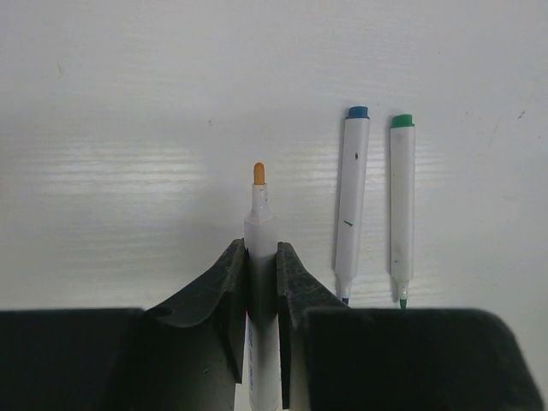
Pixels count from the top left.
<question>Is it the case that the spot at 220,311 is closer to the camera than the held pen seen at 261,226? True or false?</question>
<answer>true</answer>
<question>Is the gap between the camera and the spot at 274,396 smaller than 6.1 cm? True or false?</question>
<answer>false</answer>
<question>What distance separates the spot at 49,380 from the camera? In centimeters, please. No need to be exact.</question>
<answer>Close to 3 cm.</answer>
